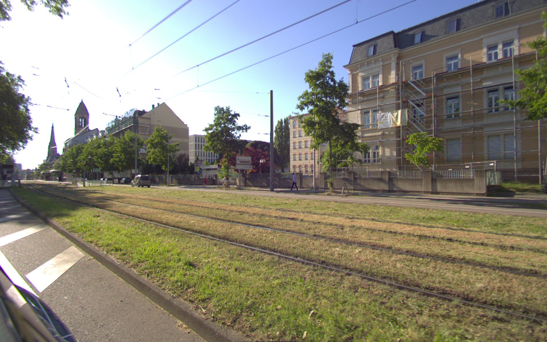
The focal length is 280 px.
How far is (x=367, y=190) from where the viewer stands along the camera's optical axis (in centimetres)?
2619

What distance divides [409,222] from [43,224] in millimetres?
10743

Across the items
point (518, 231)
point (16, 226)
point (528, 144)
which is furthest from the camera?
point (528, 144)

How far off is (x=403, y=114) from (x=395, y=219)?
1010 inches

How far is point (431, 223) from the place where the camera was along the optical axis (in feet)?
26.0

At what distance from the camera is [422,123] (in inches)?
1219

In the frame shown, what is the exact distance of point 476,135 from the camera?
27.4m

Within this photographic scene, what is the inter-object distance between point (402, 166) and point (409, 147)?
2895 mm

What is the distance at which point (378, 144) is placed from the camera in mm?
33736

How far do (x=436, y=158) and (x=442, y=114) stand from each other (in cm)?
445

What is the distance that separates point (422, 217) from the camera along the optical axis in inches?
349

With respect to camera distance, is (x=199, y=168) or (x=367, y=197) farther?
(x=199, y=168)

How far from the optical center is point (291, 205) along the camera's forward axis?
13215 millimetres

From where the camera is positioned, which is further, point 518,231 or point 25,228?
point 25,228

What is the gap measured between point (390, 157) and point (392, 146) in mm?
1204

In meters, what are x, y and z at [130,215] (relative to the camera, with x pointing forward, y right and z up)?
(9.62, -4.71, -1.48)

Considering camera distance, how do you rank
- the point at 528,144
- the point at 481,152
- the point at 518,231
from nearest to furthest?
the point at 518,231 < the point at 528,144 < the point at 481,152

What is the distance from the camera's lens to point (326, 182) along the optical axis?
29535 mm

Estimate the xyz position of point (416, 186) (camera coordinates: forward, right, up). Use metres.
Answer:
(23.01, 11.90, -1.27)

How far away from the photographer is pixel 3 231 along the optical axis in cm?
755

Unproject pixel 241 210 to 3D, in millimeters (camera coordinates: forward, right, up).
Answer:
(10503, -1032, -1461)

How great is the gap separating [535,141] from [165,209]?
3015 cm

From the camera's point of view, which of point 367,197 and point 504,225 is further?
point 367,197
